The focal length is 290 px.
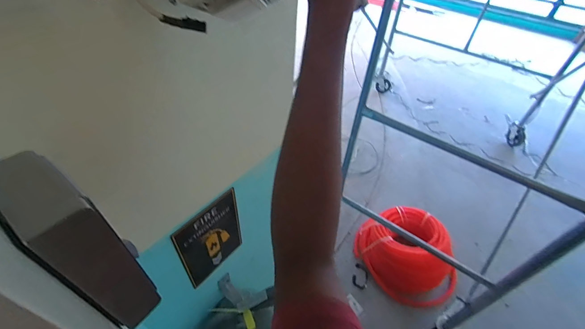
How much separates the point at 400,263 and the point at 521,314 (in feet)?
2.029

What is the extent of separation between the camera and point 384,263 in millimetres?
1459

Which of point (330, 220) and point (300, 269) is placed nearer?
point (300, 269)

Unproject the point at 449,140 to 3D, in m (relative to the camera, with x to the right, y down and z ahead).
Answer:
(1.223, -0.186, 2.248)

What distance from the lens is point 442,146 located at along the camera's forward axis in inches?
30.52

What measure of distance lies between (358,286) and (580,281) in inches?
45.02

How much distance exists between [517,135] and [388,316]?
69.13 inches

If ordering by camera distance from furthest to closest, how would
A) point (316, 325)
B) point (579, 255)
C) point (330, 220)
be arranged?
point (579, 255) > point (330, 220) > point (316, 325)

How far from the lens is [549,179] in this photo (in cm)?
200.3

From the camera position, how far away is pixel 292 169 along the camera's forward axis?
274mm

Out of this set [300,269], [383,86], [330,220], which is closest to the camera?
[300,269]

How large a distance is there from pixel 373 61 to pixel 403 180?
1.422m

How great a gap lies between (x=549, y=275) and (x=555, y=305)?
140 millimetres

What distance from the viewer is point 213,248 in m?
0.535

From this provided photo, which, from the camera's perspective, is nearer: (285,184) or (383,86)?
(285,184)

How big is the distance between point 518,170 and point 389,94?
3.926 feet

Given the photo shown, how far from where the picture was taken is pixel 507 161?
206.5 centimetres

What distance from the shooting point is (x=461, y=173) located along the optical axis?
73.48 inches

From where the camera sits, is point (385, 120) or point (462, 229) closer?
point (385, 120)

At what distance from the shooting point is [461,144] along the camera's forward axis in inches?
89.85

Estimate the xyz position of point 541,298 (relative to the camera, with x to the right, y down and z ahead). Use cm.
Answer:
(123.3, 66.4, 143.2)

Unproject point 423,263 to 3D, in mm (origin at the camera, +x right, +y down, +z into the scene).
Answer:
(636, 478, 1401)

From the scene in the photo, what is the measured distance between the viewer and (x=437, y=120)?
2.371 metres
